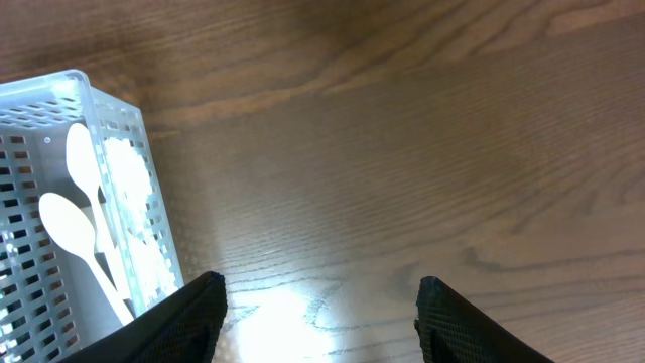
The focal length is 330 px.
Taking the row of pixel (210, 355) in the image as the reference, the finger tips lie above it.
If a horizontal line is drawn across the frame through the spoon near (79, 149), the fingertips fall below it.
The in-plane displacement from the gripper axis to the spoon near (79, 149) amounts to 221 millimetres left and 27 millimetres down.
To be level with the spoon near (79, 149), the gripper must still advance 207 millimetres.
